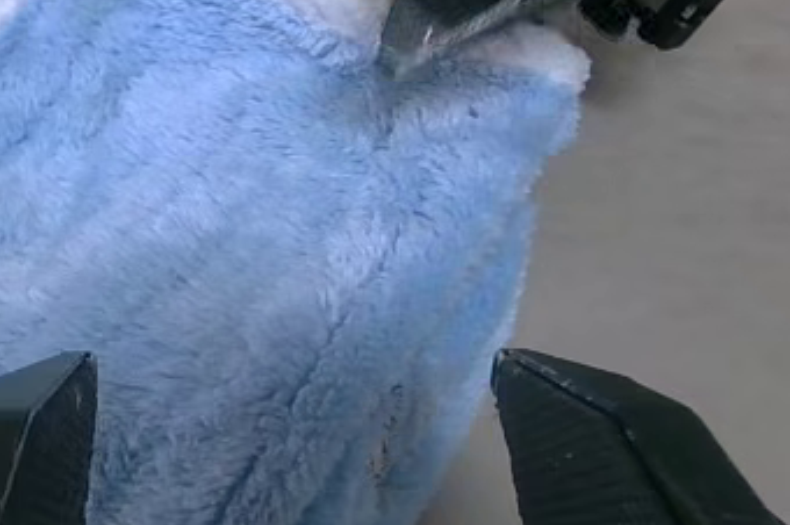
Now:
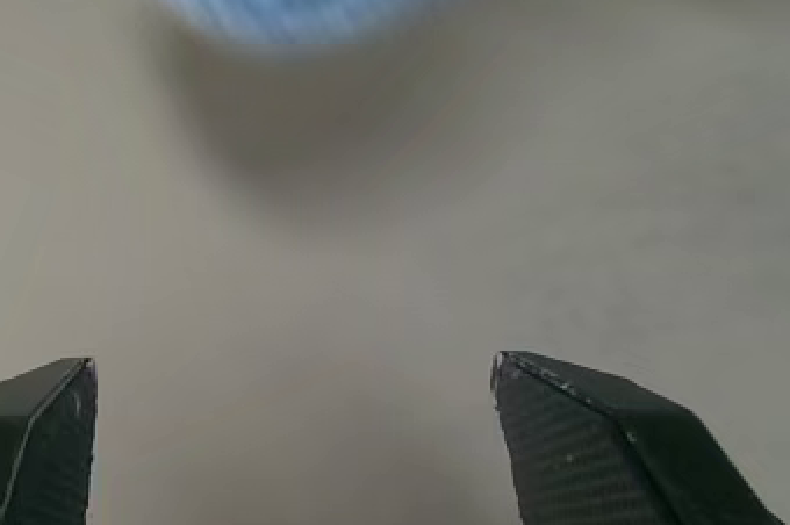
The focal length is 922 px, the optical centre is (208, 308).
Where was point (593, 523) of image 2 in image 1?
on the gripper
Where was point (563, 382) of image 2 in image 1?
on the gripper
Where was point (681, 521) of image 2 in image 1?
on the gripper
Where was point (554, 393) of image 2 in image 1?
on the gripper
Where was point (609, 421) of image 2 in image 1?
on the gripper
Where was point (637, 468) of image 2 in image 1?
on the gripper
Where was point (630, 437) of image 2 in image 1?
on the gripper
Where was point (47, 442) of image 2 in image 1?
on the gripper
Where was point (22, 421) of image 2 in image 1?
on the gripper
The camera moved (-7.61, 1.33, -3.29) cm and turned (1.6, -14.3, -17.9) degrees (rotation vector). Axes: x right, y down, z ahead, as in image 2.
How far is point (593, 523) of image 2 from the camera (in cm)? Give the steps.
Match in image 1: it moves with the camera, so can't triangulate
Depth ≈ 7.9 cm
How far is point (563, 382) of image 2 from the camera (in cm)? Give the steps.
Match in image 1: it moves with the camera, so can't triangulate
Depth ≈ 8.8 cm
